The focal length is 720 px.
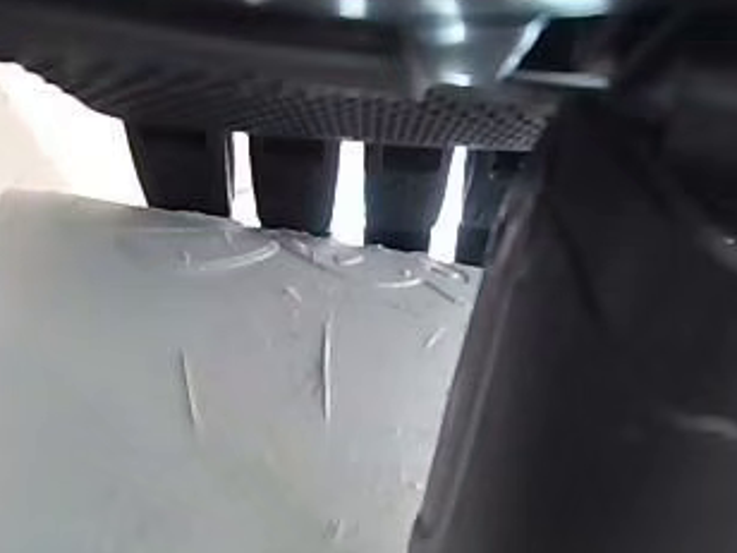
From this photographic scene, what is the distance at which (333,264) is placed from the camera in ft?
0.350

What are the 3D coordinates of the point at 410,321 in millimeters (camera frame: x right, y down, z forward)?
(6, 7, 106)

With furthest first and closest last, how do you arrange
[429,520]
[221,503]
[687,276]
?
[221,503] > [429,520] > [687,276]

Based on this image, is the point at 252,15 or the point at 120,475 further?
the point at 120,475

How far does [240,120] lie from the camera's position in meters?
0.089

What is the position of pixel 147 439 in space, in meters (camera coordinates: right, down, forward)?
(-0.029, 0.022, 0.097)

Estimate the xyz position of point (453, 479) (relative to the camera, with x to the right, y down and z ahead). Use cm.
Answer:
(0.8, 2.0, 7.2)

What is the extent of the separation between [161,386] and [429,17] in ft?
0.212

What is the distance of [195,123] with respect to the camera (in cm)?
9.3

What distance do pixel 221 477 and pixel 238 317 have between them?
0.022 m

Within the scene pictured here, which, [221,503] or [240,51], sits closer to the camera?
[240,51]

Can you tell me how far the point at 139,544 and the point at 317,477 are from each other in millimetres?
24

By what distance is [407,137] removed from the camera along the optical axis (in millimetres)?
90

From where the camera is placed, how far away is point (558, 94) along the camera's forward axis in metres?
0.063

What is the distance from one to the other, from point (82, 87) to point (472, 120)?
4.2 cm

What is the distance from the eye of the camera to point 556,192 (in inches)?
2.29

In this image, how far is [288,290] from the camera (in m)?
0.104

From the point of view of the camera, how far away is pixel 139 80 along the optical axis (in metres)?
0.077

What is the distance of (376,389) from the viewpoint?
10.3 centimetres

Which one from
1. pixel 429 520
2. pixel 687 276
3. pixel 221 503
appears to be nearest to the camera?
pixel 687 276

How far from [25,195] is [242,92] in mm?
43

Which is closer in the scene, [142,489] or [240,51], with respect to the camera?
[240,51]

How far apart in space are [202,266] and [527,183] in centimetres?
5.6
